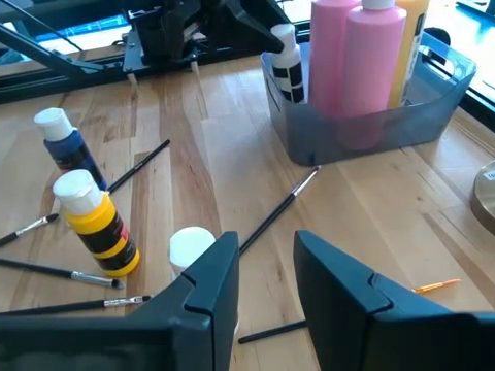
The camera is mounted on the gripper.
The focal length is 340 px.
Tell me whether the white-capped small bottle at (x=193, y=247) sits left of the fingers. yep
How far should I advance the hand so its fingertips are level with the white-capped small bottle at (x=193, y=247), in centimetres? 6.1 cm
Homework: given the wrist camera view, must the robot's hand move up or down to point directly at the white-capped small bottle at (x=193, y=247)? down
